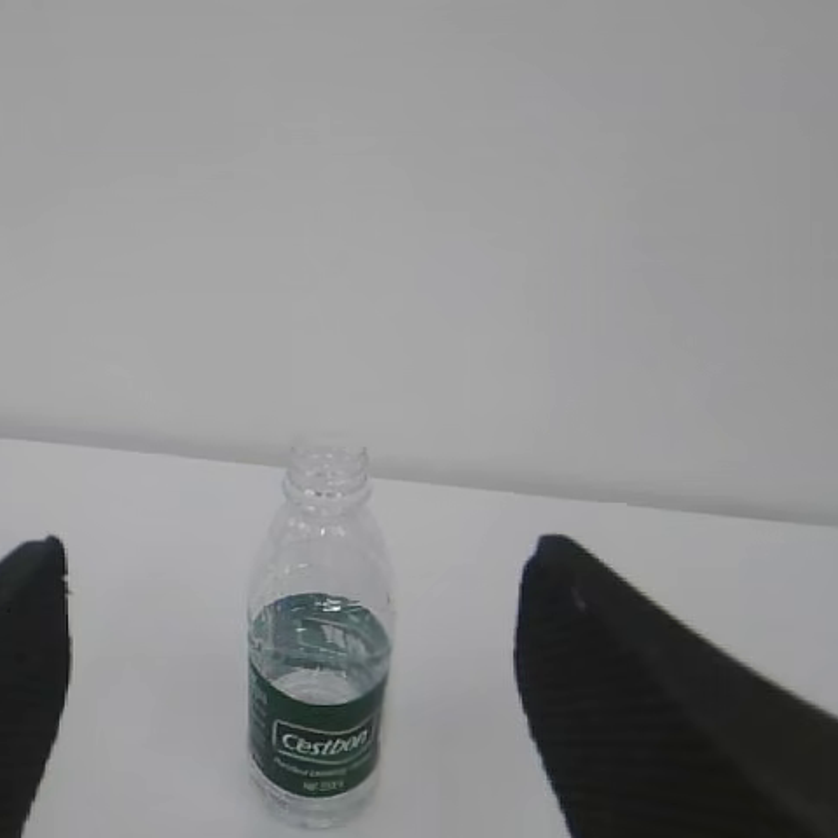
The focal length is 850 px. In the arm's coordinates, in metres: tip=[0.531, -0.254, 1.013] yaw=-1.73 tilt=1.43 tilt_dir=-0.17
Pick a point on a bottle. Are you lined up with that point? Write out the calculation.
Bottle: at (320, 697)
Spot straight below the gripper: below the image
Error right in the image ≈ 0.027 m
Error up in the image ≈ 0.121 m
Image right, in the arm's axes = (cos(yaw), sin(yaw)) = (cos(-1.73), sin(-1.73)) = (-0.159, -0.987)
Image up, in the arm's axes = (-sin(yaw), cos(yaw)) = (0.987, -0.159)
Move = error right × image right + error up × image up = 0.027 × (-0.159, -0.987) + 0.121 × (0.987, -0.159) = (0.115, -0.046) m
New position = tip + move = (0.531, -0.254) + (0.115, -0.046) = (0.646, -0.300) m
Length of the move = √(0.115² + (-0.046)²) = 0.124 m
Lined up (within 0.02 m)? 0.124 ≥ 0.02, so no
